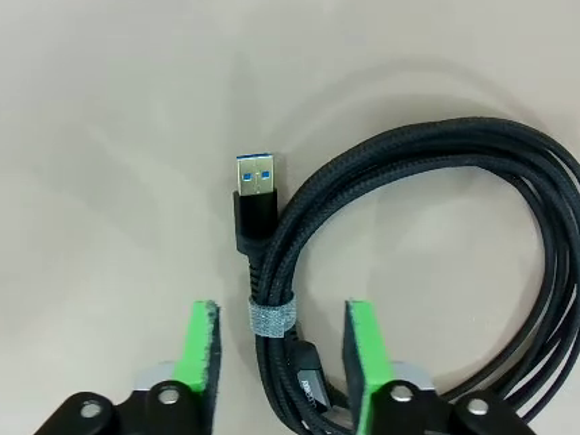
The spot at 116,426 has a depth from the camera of 9.5 centimeters.
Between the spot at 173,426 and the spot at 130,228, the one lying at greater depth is the spot at 130,228.
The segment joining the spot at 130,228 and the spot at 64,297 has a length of 4.4 centimeters.
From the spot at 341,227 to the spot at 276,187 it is 2.8 centimeters.
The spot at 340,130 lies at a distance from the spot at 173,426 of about 10.9 centimeters.
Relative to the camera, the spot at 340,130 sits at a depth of 16.3 centimeters.
